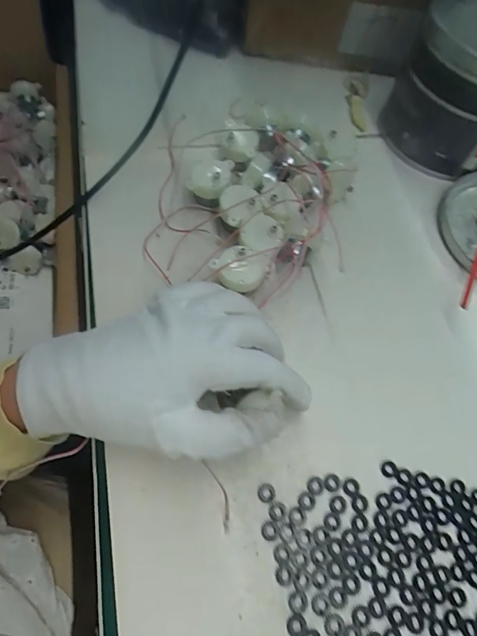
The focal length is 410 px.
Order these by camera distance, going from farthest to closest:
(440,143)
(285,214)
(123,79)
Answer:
(123,79) → (440,143) → (285,214)

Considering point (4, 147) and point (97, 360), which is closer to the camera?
point (97, 360)

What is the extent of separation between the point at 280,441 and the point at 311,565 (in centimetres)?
6.8

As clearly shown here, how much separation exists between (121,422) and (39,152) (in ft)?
1.407

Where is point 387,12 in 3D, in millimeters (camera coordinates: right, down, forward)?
(145, -296, 394)

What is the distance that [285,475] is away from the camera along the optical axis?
9.77 inches

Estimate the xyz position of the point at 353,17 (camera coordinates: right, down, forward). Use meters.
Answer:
(0.113, -0.294, 0.399)

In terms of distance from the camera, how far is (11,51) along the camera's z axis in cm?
48.3

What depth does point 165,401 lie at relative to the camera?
0.680ft

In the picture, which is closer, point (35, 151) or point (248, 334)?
point (248, 334)

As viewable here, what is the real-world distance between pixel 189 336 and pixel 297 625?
0.163m

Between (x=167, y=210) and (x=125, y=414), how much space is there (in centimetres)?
17.5

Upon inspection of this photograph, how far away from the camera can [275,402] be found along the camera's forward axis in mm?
234

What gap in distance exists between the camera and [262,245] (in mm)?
296

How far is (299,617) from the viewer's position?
216 millimetres

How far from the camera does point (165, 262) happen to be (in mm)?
301

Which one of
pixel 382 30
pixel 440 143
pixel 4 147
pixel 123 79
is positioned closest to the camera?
pixel 440 143

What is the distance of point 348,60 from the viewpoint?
44.0 centimetres

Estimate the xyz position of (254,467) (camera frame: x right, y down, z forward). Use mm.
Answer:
(10, 91, 248)

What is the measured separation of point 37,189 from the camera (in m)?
0.473

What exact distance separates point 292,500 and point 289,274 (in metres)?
0.150

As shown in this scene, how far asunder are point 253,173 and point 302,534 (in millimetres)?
255

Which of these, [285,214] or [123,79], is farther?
[123,79]
